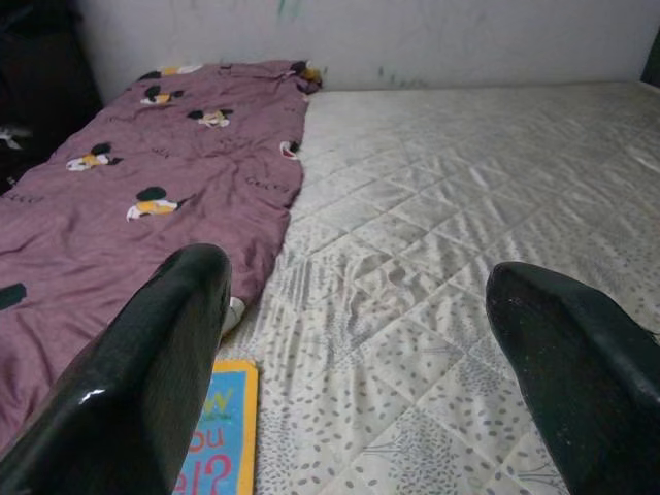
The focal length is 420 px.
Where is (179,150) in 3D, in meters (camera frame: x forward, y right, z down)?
(0.984, -0.356, -0.229)

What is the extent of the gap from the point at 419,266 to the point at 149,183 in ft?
1.926

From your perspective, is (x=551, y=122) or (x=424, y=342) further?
(x=551, y=122)

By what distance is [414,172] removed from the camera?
35.21 inches

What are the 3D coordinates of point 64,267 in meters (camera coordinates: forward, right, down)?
(0.645, -0.412, 0.030)

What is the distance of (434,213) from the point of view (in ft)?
2.497

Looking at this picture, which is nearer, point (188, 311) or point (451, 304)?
point (188, 311)

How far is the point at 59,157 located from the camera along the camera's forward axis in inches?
39.66

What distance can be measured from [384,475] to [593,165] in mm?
824

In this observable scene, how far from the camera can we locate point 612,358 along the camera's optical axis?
60mm

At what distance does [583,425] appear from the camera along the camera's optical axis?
67 millimetres

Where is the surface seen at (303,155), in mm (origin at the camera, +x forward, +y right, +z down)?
(991, -67, -218)

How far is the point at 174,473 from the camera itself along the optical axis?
0.244 feet

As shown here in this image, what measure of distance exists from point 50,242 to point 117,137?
1.470 feet

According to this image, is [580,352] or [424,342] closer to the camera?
[580,352]

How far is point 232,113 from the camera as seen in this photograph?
3.836 feet

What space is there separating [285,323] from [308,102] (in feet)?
3.047

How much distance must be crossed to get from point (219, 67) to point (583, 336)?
1.482m

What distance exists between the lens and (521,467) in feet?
1.288

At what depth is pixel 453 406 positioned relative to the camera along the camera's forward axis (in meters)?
0.446

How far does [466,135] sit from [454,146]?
87mm

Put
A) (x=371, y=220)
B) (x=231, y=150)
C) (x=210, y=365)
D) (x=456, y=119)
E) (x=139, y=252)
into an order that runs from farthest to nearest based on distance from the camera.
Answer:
(x=456, y=119) → (x=231, y=150) → (x=371, y=220) → (x=139, y=252) → (x=210, y=365)

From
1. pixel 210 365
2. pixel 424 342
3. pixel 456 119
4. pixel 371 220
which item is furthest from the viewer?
pixel 456 119
